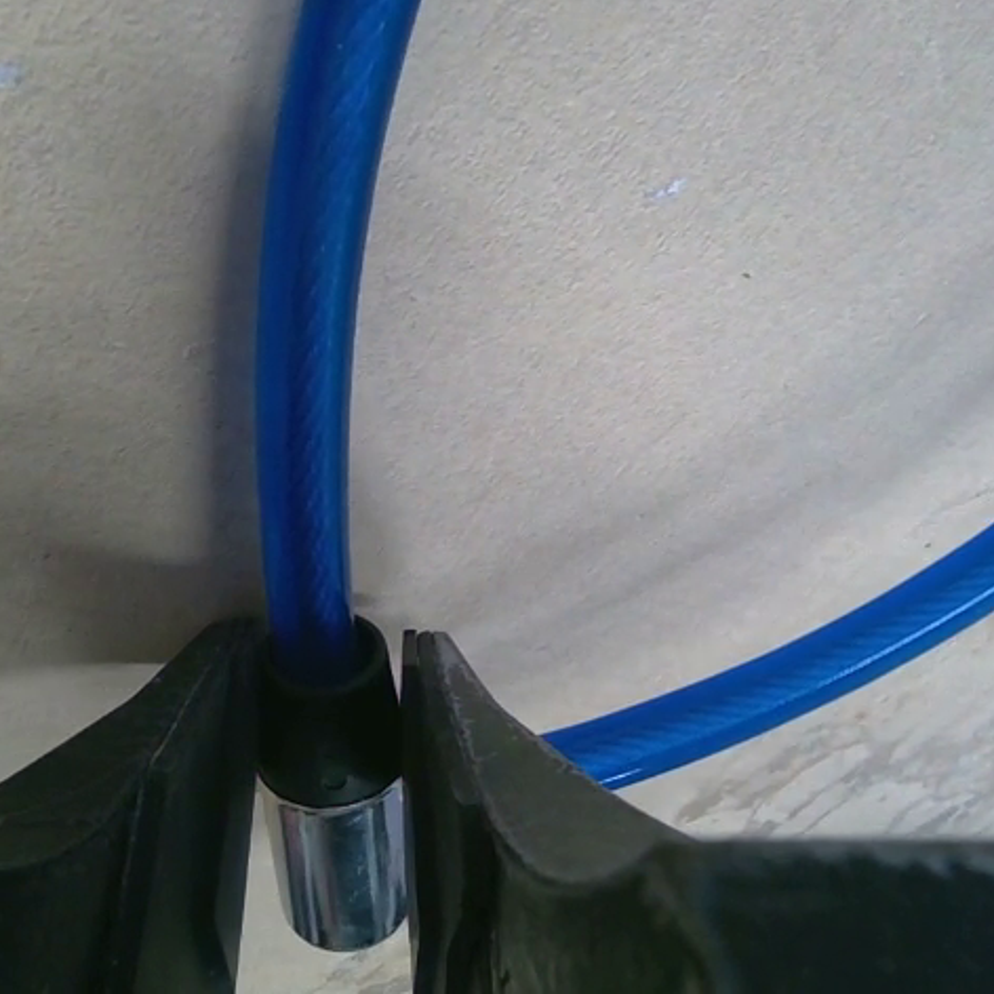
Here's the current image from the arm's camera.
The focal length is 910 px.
The gap from the gripper tips to the chrome cylinder seen at (338, 879) is around 1.5 inches.
